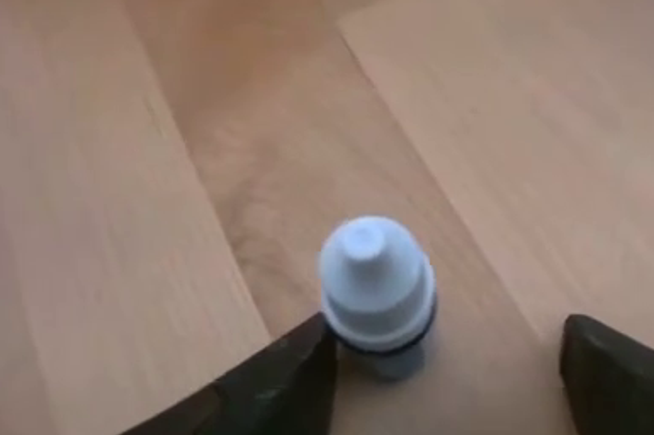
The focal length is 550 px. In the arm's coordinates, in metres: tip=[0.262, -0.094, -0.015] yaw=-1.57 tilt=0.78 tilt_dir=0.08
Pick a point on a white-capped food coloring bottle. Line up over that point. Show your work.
White-capped food coloring bottle: at (374, 293)
Going straight down, the gripper lands at: (453, 348)
Gap right in the image ≈ -0.012 m
Gap up in the image ≈ 0.000 m
Image right, in the arm's axes = (cos(yaw), sin(yaw)) = (cos(-1.57), sin(-1.57)) = (0.001, -1.000)
Image up, in the arm's axes = (-sin(yaw), cos(yaw)) = (1.000, 0.001)
Move = gap right × image right + gap up × image up = -0.012 × (0.001, -1.000) + 0.000 × (1.000, 0.001) = (0.000, 0.012) m
New position = tip + move = (0.262, -0.094) + (0.000, 0.012) = (0.262, -0.082) m
Length of the move = √(0.000² + 0.012²) = 0.012 m
Lined up before the move (within 0.02 m)? 0.012 < 0.02, so yes
